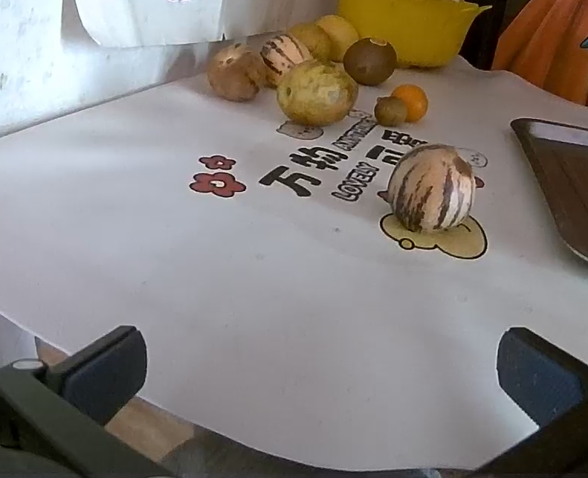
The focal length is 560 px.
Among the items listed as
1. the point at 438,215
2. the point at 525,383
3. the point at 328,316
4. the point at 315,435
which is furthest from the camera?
the point at 438,215

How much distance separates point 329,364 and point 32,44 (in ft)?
0.884

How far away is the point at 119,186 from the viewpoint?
0.286 meters

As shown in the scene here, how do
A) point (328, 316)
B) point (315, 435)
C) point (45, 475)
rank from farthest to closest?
point (328, 316) → point (315, 435) → point (45, 475)

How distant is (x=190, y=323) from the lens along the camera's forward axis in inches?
8.16

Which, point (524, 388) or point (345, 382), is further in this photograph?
point (345, 382)

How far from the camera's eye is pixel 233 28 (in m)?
0.509

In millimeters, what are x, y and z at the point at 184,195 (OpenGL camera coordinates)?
(-59, 23, -292)

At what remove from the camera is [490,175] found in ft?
1.310

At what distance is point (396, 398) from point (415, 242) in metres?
0.118

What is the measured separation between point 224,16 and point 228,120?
0.469 ft

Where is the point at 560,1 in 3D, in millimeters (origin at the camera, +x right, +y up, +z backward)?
(489, 432, -860)

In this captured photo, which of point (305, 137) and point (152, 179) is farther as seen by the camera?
point (305, 137)

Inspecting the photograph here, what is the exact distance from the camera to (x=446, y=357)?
21.1cm

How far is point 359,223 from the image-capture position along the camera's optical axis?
0.975 feet

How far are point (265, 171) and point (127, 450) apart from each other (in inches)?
10.78

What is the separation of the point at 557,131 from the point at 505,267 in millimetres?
304

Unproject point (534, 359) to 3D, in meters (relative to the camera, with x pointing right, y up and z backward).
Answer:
(0.054, -0.028, -0.115)

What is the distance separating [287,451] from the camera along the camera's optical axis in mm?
162

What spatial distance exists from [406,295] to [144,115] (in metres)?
0.236

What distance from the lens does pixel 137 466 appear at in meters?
0.068

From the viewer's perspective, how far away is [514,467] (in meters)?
0.065

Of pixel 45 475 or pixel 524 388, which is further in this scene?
pixel 524 388
